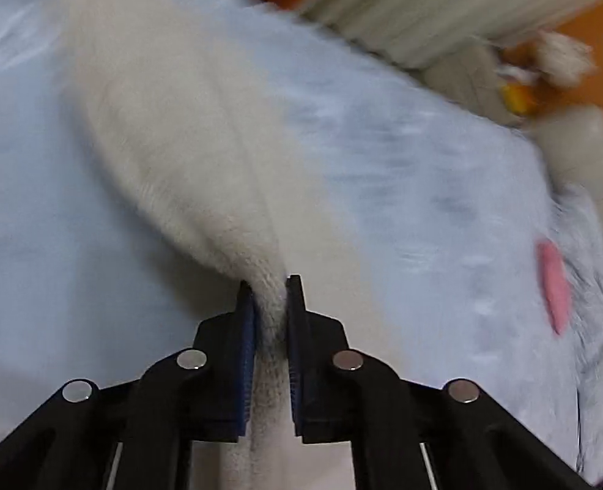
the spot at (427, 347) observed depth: 25.6 centimeters
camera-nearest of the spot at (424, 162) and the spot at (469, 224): the spot at (424, 162)
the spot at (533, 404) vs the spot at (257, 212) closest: the spot at (257, 212)
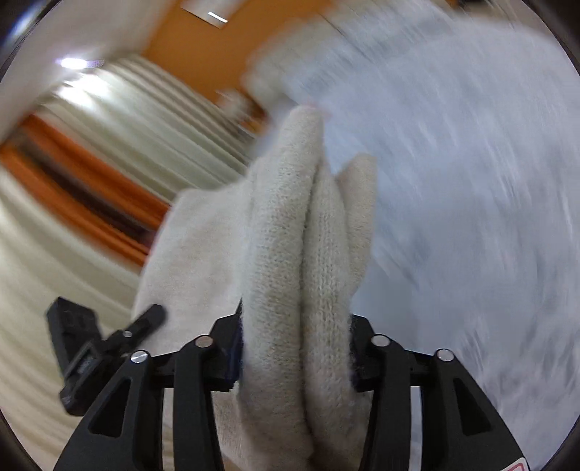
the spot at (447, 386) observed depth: 4.7 centimeters
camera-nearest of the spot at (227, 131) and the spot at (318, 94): the spot at (318, 94)
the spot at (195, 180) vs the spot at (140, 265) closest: the spot at (140, 265)
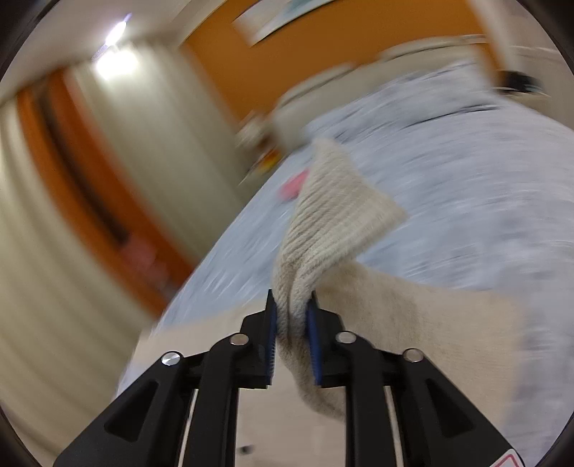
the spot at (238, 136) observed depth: 211.9 centimeters
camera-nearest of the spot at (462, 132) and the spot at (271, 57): the spot at (462, 132)
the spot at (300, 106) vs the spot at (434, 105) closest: the spot at (434, 105)
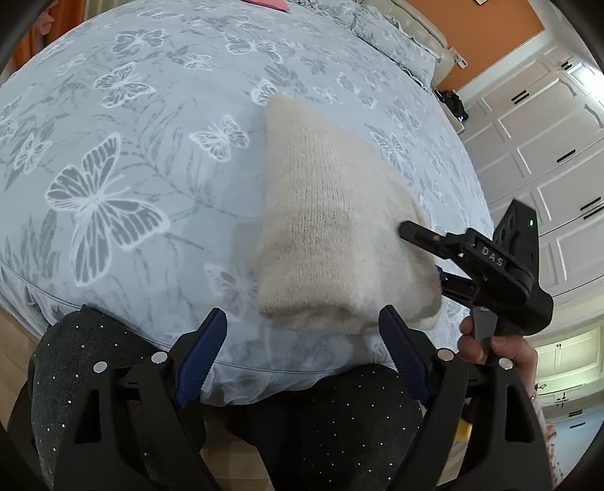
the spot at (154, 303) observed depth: 16.6 centimeters
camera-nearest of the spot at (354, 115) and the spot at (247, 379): the spot at (247, 379)
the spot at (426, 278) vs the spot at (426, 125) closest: the spot at (426, 278)
